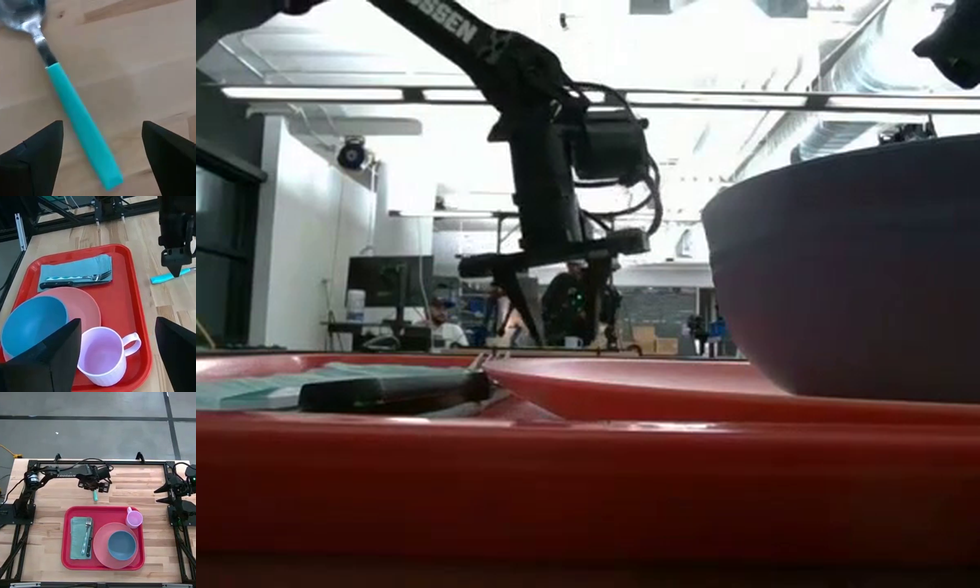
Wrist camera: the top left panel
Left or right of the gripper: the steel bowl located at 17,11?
Left.

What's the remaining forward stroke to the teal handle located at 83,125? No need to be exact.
1 in.

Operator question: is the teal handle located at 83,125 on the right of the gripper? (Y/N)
N.

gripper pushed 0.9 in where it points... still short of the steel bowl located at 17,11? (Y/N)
Y.

